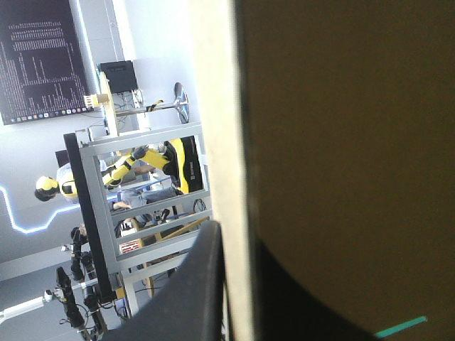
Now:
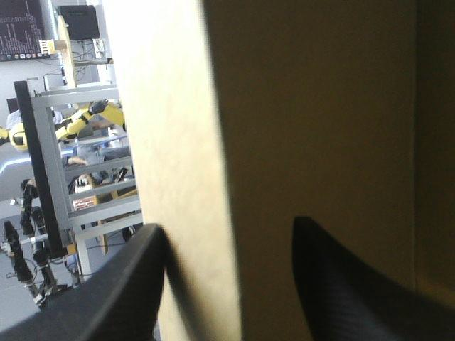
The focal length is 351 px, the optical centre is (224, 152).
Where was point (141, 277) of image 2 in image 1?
on the gripper
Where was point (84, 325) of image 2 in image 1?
on the gripper
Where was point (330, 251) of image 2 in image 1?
on the gripper
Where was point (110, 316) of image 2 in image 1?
on the gripper
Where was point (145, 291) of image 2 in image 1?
on the gripper
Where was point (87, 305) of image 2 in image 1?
on the gripper
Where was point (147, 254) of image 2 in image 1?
on the gripper
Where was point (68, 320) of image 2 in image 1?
on the gripper
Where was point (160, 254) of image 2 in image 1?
on the gripper
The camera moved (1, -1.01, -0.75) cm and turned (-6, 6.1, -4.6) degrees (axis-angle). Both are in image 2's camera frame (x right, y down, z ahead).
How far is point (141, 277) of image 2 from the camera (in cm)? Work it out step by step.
In image 1: it moves with the camera, so can't triangulate
Depth by eye ≈ 9.1 cm
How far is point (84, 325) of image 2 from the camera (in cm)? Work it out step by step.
In image 1: it moves with the camera, so can't triangulate
Depth by eye ≈ 6.3 cm
